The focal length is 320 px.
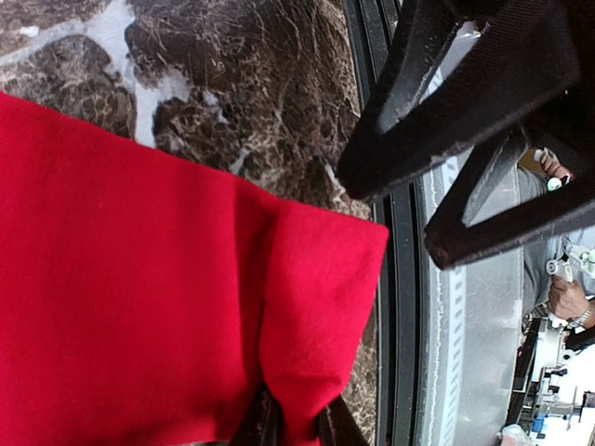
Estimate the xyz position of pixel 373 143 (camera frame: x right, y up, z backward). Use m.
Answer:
(0.019, 0.019, -0.071)

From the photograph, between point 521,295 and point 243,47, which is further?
point 521,295

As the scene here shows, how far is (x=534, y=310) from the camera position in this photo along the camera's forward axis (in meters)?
0.674

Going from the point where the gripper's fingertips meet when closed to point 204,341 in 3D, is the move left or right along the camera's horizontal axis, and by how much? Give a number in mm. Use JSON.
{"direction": "left", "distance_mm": 24}

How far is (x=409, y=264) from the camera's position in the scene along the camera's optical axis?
0.164 metres

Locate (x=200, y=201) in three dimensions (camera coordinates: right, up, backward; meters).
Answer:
(-0.023, 0.006, -0.081)

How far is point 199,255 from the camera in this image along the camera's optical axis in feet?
0.259

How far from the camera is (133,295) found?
2.62 inches

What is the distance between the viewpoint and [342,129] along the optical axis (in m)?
0.132

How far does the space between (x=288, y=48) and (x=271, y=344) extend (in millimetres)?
107

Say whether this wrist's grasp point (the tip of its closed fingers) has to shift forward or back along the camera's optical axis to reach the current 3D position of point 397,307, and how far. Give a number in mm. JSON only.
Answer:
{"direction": "forward", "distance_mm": 64}

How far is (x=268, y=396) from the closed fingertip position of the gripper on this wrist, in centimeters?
1.8

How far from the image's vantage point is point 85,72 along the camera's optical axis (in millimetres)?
64

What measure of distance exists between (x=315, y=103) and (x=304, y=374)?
0.098m

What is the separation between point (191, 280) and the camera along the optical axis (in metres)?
0.077

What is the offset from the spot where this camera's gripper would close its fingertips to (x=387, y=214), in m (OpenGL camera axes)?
(0.046, 0.057, -0.062)

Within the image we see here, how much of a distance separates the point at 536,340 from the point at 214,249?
2.850ft

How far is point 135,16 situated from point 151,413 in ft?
0.359

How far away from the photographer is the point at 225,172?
9.2 centimetres

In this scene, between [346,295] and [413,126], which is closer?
[413,126]

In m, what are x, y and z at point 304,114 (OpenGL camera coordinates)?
(0.006, 0.042, -0.117)

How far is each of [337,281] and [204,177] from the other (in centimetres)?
4.4

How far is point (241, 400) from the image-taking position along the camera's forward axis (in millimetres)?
82

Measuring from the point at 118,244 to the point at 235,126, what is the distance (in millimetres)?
51

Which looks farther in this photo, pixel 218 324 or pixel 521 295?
pixel 521 295

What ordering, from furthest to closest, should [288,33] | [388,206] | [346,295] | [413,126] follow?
[388,206]
[288,33]
[346,295]
[413,126]

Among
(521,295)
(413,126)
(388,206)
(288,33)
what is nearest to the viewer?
(413,126)
